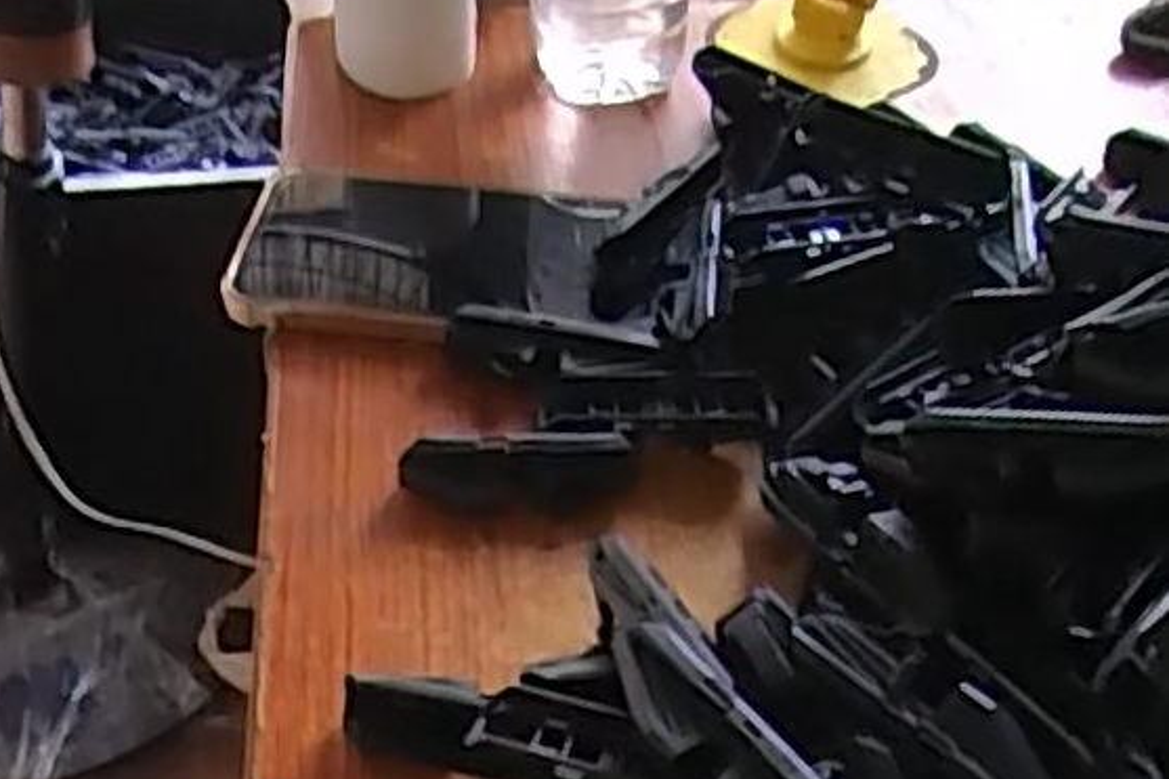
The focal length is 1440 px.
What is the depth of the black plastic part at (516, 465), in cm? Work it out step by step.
Edges: (397, 476), (636, 461)
True span ≈ 7.4 cm
Span in pixels = √((636 - 397)² + (476 - 461)²) = 239 px
Depth = focal length · true span / span in pixels = 1440 · 7.4 / 239 = 44.6 cm
